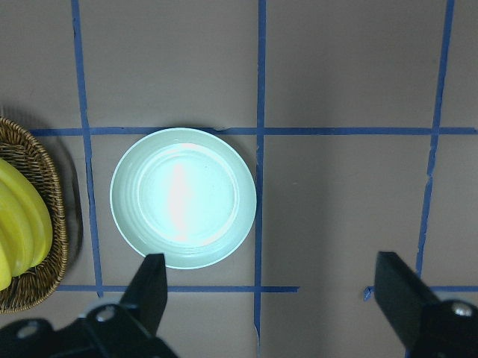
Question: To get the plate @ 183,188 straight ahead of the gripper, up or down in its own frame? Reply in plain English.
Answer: In the gripper's own frame, the vertical direction toward the plate @ 183,188 is down.

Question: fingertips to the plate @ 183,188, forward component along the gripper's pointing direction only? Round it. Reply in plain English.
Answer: The approach depth from the fingertips to the plate @ 183,188 is about 0.32 m.

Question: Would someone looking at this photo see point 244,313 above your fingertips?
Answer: No.

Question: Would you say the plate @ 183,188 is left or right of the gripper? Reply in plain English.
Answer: Relative to my fingers, the plate @ 183,188 is on my left.

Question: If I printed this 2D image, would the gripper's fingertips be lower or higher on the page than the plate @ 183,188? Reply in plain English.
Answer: The gripper's fingertips are lower in the 2D image.

